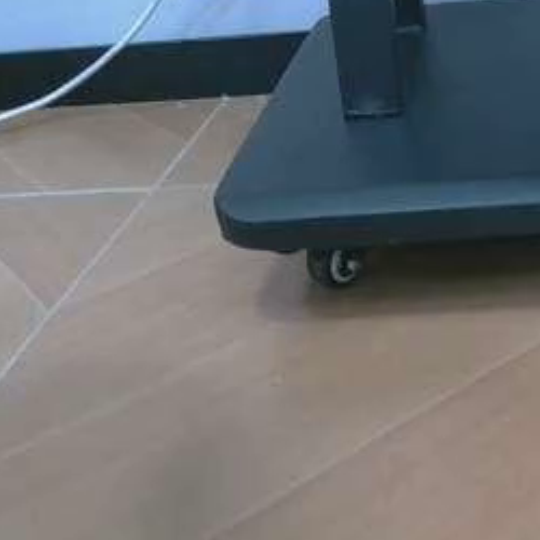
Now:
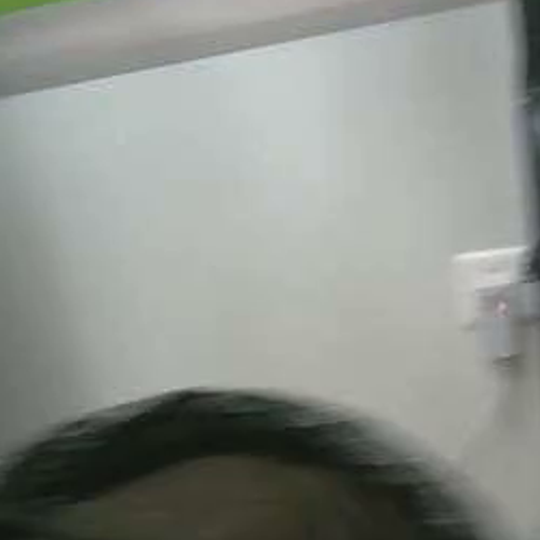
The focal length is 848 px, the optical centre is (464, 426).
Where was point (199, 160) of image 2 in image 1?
out of view
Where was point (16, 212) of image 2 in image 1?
out of view
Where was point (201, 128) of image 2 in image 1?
out of view
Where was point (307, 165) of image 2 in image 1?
out of view
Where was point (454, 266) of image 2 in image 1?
out of view
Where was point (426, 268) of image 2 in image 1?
out of view
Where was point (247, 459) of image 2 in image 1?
out of view
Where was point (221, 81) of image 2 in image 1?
out of view
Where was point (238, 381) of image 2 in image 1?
out of view
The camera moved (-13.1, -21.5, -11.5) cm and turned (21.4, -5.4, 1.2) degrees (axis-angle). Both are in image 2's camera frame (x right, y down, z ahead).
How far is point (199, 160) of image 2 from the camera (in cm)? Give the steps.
In image 1: out of view, so can't triangulate
Estimated depth ≈ 99.3 cm
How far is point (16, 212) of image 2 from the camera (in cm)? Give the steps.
In image 1: out of view, so can't triangulate
Estimated depth ≈ 104.6 cm
